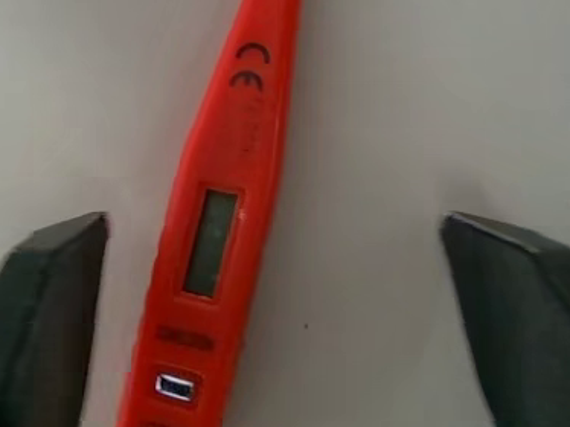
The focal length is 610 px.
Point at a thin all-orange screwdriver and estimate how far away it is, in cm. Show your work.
Pixel: (221, 218)
Edges: (180, 163), (278, 187)
Size in pixels = sqrt((278 - 180)^2 + (187 - 163)^2) = 101 px
True size ≈ 1.6 cm
Distance = focal length * true size / size in pixels = 610 * 1.6 / 101 = 9.7 cm
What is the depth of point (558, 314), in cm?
7.1
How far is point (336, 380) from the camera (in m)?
0.10
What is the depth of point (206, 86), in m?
0.10
